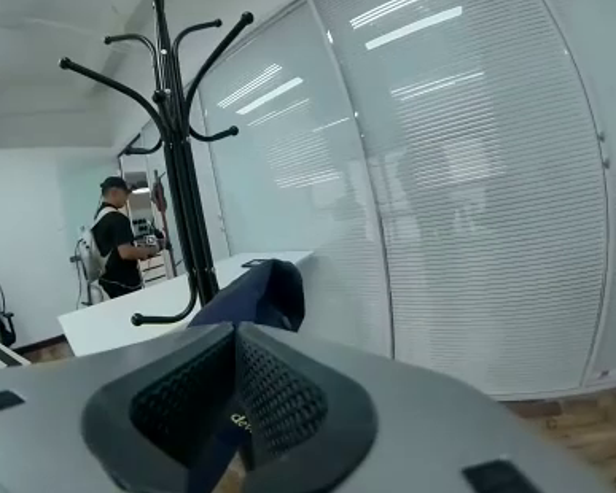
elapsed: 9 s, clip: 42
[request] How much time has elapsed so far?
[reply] 9 seconds
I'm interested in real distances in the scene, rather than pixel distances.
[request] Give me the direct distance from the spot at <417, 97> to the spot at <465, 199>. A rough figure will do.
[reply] 49 centimetres.
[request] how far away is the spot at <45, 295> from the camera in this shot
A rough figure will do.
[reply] 187 centimetres.
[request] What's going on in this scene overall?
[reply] A gripper with dark, textured fingers is in the foreground of a bright office-like room, with a dark blue item just beyond it. A black coat stand rises in front of a white surface and a glass partition with blinds. Off to the left, a person in a cap and dark clothes stands wearing a light-coloured backpack.
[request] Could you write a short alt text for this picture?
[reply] A wide-angle view from a gripper in an office, with a black coat stand, glass partitions with blinds, and a person in the background.
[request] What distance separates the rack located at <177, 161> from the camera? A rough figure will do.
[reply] 35 centimetres.
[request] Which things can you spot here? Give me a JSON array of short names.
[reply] ["black coat stand", "gripper fingers", "dark blue item", "white surface", "glass partition", "blinds", "person", "cap", "backpack", "wooden floor"]
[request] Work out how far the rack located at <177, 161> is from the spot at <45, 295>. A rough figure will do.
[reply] 341 centimetres.
